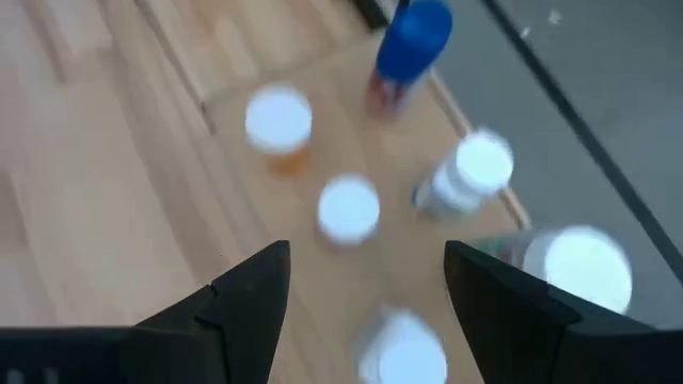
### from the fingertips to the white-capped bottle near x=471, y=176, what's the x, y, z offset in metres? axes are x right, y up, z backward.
[0.074, 0.030, -0.110]

